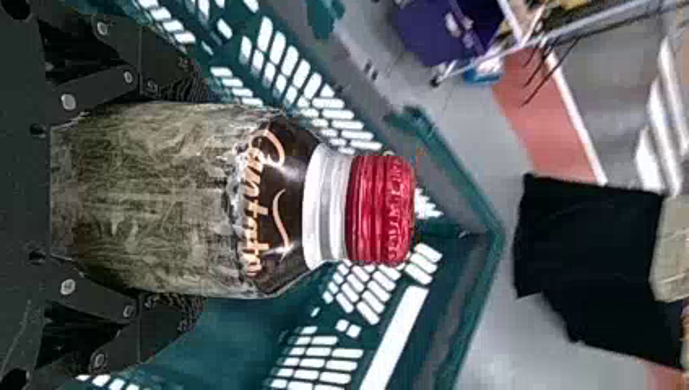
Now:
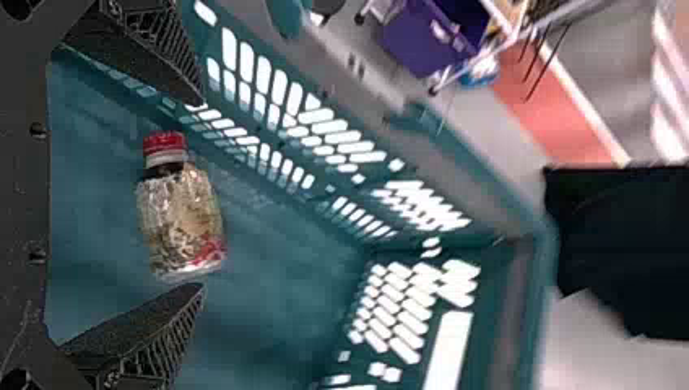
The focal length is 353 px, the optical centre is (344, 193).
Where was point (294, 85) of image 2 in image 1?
[315, 74]
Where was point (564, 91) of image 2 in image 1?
[562, 102]
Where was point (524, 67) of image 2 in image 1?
[527, 73]
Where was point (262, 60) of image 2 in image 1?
[291, 49]
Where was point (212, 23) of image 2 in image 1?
[253, 10]
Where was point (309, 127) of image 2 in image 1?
[320, 111]
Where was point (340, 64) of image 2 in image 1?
[358, 67]
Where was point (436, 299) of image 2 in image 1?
[402, 275]
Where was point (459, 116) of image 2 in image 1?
[455, 112]
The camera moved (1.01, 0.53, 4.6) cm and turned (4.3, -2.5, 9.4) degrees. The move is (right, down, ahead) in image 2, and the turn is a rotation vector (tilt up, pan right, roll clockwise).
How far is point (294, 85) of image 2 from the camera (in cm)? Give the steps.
In image 1: (315, 74)
Lens distortion: small
Corrected for the turn = (315, 74) rotated by (-4.3, 2.5, -9.4) degrees = (314, 108)
Disparity in y = 108 - 85 = 23 px
Pixels from centre = 108 - 193 = -85 px
Depth = (focal length · move down - pixels from centre · move ahead) / disparity = (353 · 0.53 - (-85) · 4.6) / 23 = (187.09 - (-391)) / 23 = 578.09 / 23 = 25.1 cm
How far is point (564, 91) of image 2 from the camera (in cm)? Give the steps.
In image 1: (562, 102)
Lens distortion: small
Corrected for the turn = (562, 102) rotated by (-4.3, 2.5, -9.4) degrees = (563, 92)
Disparity in x = 563 - 564 = -1 px, too small to triangulate
Depth by eye ≈ 266.6 cm
